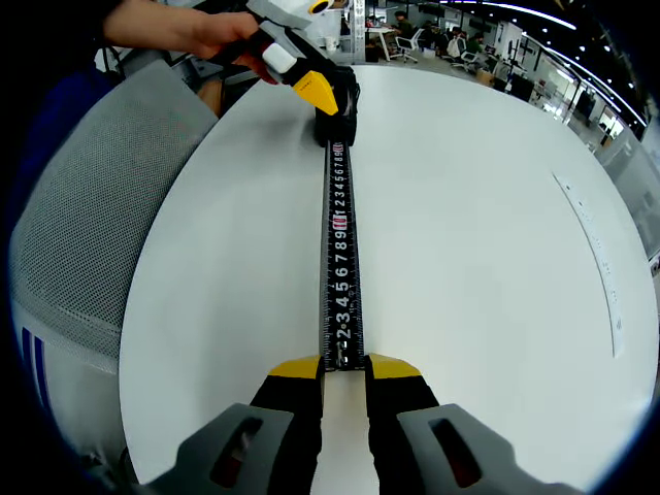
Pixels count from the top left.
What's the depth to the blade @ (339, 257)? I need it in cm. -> approx. 13.9 cm
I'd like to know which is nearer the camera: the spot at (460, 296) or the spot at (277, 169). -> the spot at (460, 296)
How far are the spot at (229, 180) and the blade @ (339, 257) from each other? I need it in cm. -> approx. 16.1 cm
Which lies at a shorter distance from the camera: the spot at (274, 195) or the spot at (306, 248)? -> the spot at (306, 248)
